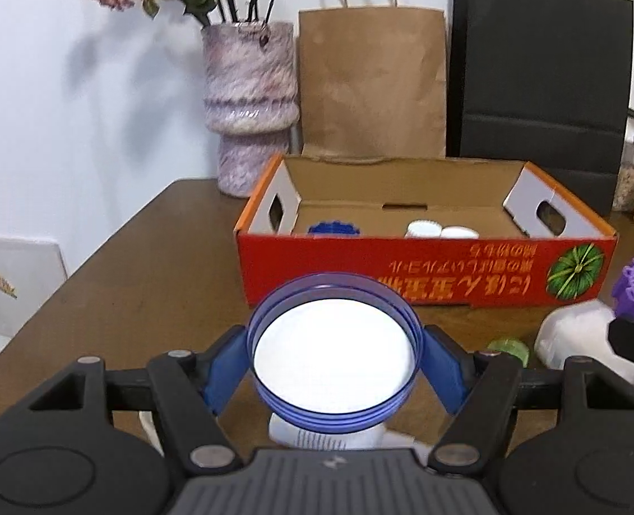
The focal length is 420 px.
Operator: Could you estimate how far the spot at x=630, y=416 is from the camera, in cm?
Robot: About 5.9 cm.
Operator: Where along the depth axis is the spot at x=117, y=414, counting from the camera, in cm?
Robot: About 24.3 cm.
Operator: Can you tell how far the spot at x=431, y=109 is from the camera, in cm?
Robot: About 52.9 cm.
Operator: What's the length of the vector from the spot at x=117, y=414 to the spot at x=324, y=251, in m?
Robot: About 0.192 m.
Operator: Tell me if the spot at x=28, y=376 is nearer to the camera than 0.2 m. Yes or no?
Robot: No.
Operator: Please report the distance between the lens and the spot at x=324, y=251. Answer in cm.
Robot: About 31.6 cm.
